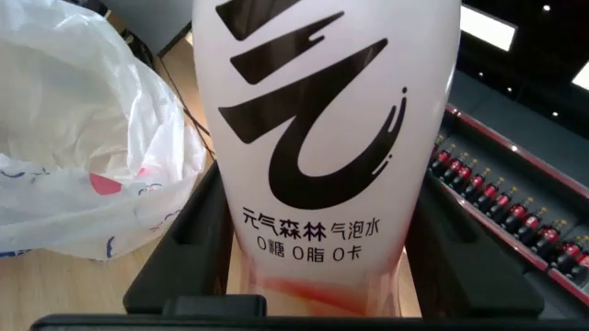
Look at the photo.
[request] depth of the spot at x=263, y=252
Tell me briefly.
[reply] Depth: 0.084 m.
[request] The bottle at x=321, y=157 is how far from the camera? Tell me briefly.
[reply] Around 0.066 m.
[request] Looking at this photo, what's the depth of the spot at x=200, y=246? Tell me briefly.
[reply] It's about 0.076 m away.
[request] Estimate how far from the lens the spot at x=397, y=47 is. Tell me briefly.
[reply] The depth is 0.057 m.
[request] what is distance of the spot at x=298, y=183 to the camera
Tell me briefly.
[reply] I'd say 0.069 m.
[request] how far the bottle at x=321, y=157 from the spot at x=155, y=313
Tell me briefly.
[reply] Looks like 0.048 m.
[request] Work out how far the spot at x=95, y=88 is from the spot at x=397, y=47. Tell me briefly.
[reply] My estimate is 0.383 m.
[request] Work out whether the spot at x=217, y=44 or the spot at x=95, y=88 is the more distant one. Tell me briefly.
[reply] My answer is the spot at x=95, y=88.
